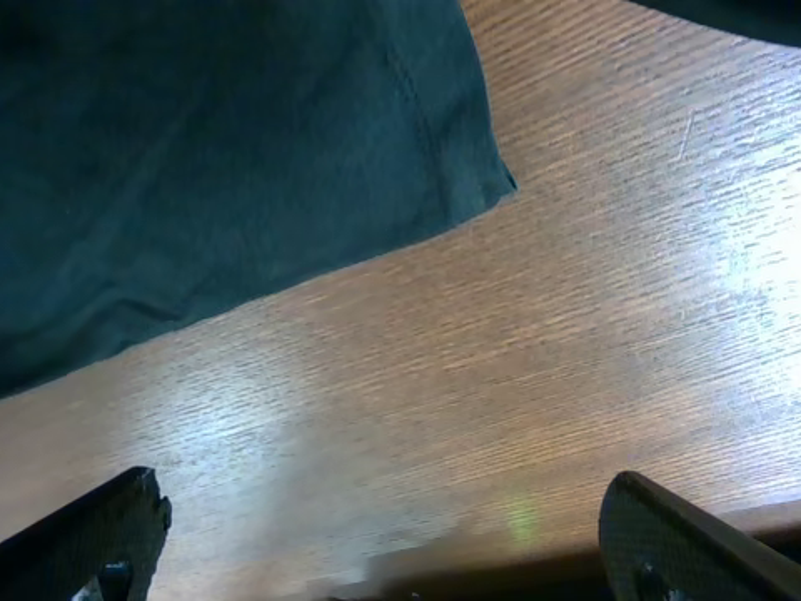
Starting from the current fingertip position, how should the arm move in the gripper frame to reach the dark cloth at (137, 159), in centimeters?

8.8 cm left, 3.7 cm up, 12.3 cm forward

